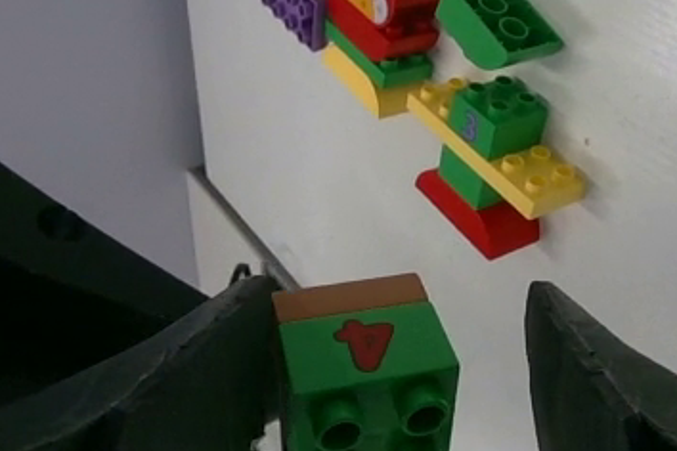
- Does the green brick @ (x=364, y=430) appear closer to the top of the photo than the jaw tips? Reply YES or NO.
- NO.
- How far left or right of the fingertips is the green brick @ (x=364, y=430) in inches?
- Relative to the jaws, the side-to-side position of the green brick @ (x=364, y=430) is 0.2 in left.
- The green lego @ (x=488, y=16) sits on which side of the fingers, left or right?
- With respect to the fingers, the green lego @ (x=488, y=16) is located on the right.
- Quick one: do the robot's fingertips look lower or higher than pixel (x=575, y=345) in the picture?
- In the picture, the robot's fingertips appear higher than pixel (x=575, y=345).
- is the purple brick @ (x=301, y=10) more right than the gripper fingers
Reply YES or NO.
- NO
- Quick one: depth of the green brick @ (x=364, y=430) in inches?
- From the viewpoint of this photo, the green brick @ (x=364, y=430) is 5.4 in away.
